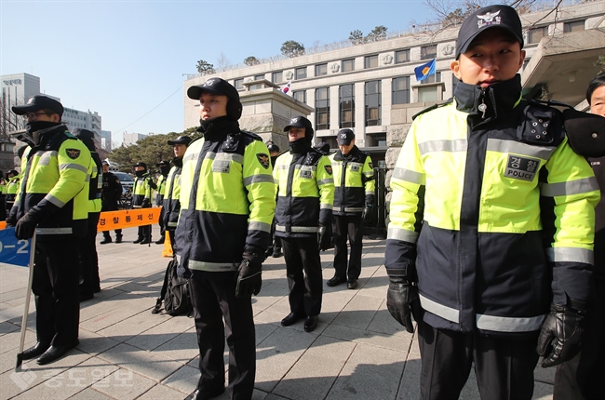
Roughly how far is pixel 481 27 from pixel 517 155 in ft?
2.07

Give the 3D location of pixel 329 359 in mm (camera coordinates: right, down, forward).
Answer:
(242, 1457, 2891)

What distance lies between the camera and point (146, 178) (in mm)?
10156

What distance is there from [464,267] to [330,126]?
1757 inches

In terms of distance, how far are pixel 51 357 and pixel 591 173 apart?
4.22 m

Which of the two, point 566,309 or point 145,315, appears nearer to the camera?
point 566,309

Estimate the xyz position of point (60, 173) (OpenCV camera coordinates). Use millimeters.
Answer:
(-2392, -262, 3125)

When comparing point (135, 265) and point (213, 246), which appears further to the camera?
point (135, 265)

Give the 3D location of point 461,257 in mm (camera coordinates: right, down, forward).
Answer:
(739, 266, 1475)

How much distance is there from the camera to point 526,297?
1.40 meters

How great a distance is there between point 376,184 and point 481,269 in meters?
7.45

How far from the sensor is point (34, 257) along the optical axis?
311 cm

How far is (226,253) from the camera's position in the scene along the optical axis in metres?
2.29

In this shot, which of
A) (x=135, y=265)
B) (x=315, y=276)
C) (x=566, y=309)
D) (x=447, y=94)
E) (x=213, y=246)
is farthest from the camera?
(x=447, y=94)

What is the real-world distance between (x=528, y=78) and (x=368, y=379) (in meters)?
8.45

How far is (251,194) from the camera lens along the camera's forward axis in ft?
7.65

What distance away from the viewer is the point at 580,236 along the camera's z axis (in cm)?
137

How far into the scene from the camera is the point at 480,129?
1517 millimetres

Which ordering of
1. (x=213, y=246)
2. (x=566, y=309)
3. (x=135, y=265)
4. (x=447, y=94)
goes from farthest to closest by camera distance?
(x=447, y=94) → (x=135, y=265) → (x=213, y=246) → (x=566, y=309)

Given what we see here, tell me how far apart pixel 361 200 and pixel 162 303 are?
3.36 metres

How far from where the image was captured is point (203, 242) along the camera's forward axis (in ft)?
7.46

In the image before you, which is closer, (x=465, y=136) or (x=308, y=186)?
(x=465, y=136)

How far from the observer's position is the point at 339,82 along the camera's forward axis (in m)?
44.5
